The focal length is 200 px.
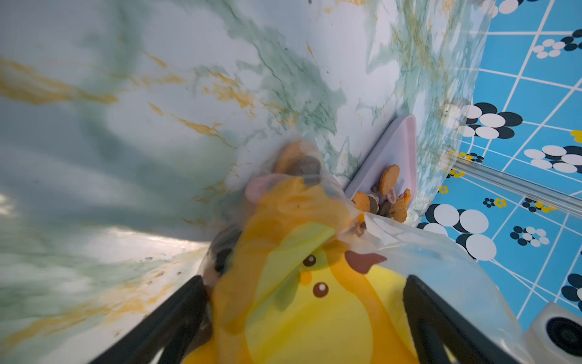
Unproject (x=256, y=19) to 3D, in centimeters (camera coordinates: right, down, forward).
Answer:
(-2.3, -7.3, 10.5)

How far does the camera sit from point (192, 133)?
0.338 feet

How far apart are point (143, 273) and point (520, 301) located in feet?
3.050

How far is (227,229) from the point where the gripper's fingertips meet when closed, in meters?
0.067

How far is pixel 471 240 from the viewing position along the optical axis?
706 mm

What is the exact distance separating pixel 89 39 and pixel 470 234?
96.0 cm

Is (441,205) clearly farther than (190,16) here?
Yes

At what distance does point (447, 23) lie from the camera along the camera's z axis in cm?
25.2

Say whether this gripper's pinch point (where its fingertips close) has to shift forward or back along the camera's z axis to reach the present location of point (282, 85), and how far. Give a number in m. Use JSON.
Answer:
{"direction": "forward", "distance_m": 0.034}

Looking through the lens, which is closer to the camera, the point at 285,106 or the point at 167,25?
the point at 167,25

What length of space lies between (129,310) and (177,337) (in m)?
0.058

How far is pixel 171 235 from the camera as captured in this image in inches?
4.45

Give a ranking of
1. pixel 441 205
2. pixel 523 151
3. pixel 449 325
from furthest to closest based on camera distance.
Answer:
pixel 441 205 → pixel 523 151 → pixel 449 325

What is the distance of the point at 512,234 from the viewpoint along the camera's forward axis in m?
0.669

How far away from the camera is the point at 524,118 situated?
1.684 ft

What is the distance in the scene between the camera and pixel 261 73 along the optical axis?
118mm

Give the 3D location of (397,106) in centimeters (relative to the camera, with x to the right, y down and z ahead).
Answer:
(11.8, -7.3, 24.7)

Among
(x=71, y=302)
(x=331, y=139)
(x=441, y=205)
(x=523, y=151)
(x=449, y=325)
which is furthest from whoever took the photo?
(x=441, y=205)

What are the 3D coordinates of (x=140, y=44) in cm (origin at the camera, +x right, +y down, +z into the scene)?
(-6.2, -4.6, 7.9)

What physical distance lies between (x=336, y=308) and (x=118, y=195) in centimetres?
10.6

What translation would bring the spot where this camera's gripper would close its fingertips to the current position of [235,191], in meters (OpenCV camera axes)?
(-0.043, -0.038, 0.038)

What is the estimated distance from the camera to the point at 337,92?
16.7cm

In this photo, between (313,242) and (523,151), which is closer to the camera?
(313,242)

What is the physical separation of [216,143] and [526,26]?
572 mm

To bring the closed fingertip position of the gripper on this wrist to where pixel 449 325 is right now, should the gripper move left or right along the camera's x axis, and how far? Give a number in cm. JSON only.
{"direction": "right", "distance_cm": 4.9}

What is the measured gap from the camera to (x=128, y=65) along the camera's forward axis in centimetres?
7.9
